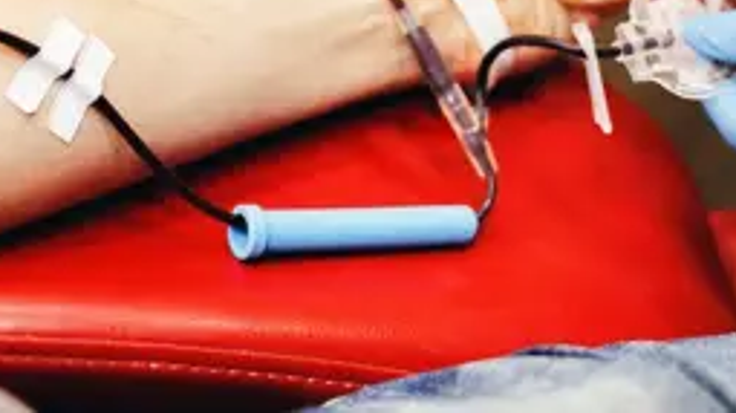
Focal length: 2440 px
In the real scene, the spot at (116, 215) and the blue rubber hand grip at (347, 229) are separated by 84 millimetres, point to point.
A string stretched from the spot at (393, 258) to the spot at (480, 96) would measure 87 millimetres.
In this image, the depth of the spot at (480, 96) is roughly 934 millimetres.
From where the picture was taken, the spot at (627, 186) is about 933 millimetres away.
From the viewpoint of this photo, the blue rubber hand grip at (347, 229) is 868 millimetres away.
Measured from the camera, the spot at (393, 258) is 876 millimetres away.
In this image, the depth of the spot at (116, 215) is roughly 878 millimetres.
